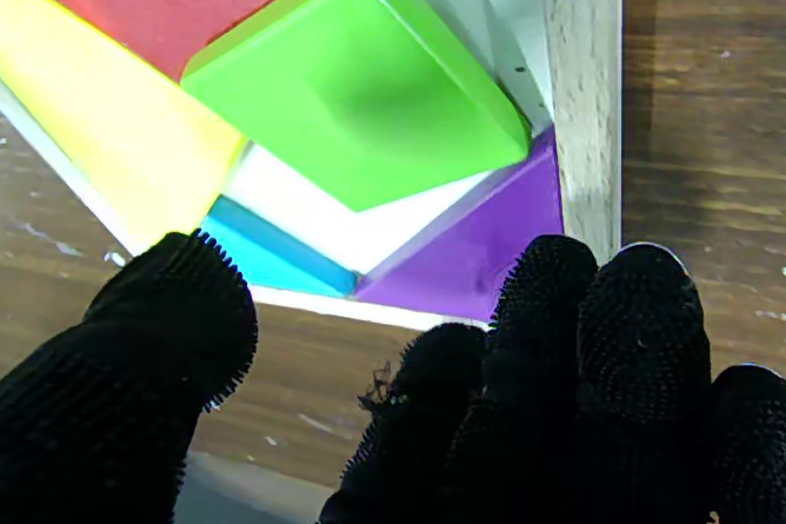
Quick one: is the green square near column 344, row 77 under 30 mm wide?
No.
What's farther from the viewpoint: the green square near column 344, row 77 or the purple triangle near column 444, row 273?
The purple triangle.
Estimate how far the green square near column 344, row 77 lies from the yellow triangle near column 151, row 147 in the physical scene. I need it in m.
0.070 m.
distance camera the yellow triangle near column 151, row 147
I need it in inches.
6.3 in.
